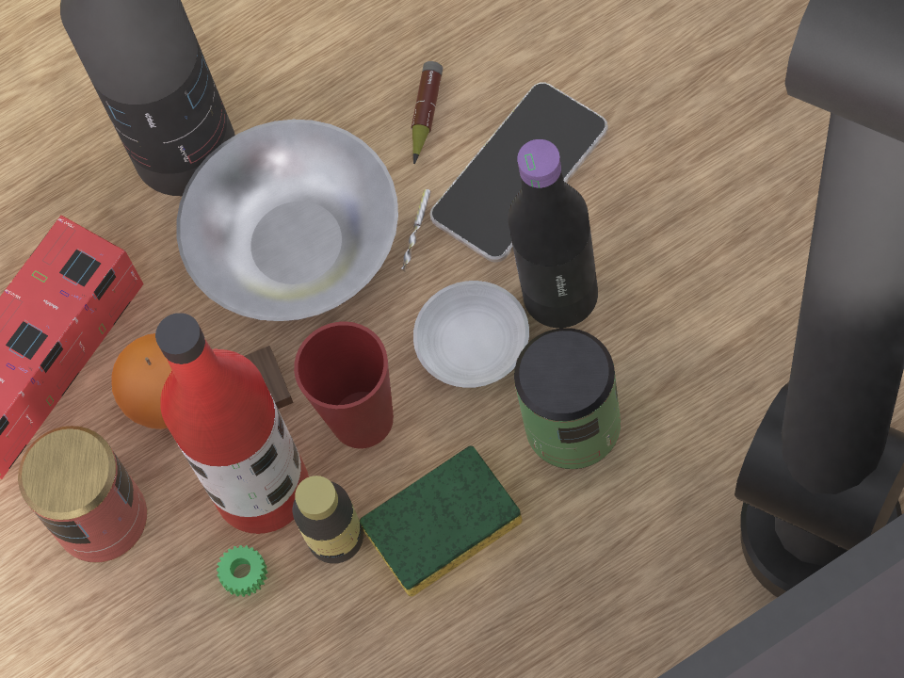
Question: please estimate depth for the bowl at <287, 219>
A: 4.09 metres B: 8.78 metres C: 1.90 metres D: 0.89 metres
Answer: C

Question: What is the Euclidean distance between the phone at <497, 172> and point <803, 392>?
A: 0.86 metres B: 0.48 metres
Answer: B

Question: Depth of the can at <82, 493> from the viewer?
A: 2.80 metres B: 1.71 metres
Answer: B

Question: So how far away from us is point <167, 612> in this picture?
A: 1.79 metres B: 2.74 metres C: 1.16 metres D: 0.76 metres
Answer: A

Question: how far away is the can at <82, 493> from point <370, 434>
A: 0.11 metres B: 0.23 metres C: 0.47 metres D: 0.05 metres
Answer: B

